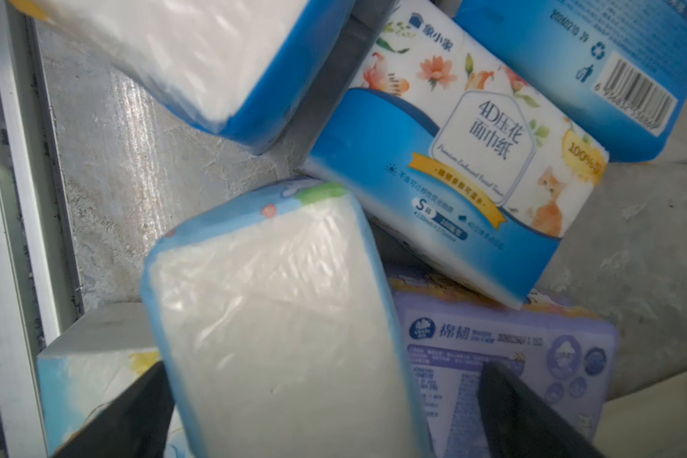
Prompt: Taking the top-left corner as the origin, which would have the minimum y pixel coordinate, the light-blue-edged pack near (291, 345) or the floral-front pack near (456, 138)?
Response: the floral-front pack

Prompt: Going by the picture, should the floral-front pack near (456, 138) be shifted left or right to make it more off-centre?
Response: right

Prompt: In a depth image where larger numbers mean farther from the camera, which would have the larger value, the light-blue-edged pack near (291, 345) or the floral-front pack near (456, 138)?
Response: the floral-front pack

Prompt: Towing the light-blue-edged pack near (291, 345) and the floral-front pack near (456, 138) away from the lens together, is the light-blue-edged pack near (291, 345) the trailing one?
Response: yes

Prompt: Suppose the light-blue-edged pack near (291, 345) slid a tiny bit right within the picture. Would its on-screen distance from the floral-front pack near (456, 138) grow?
Response: no

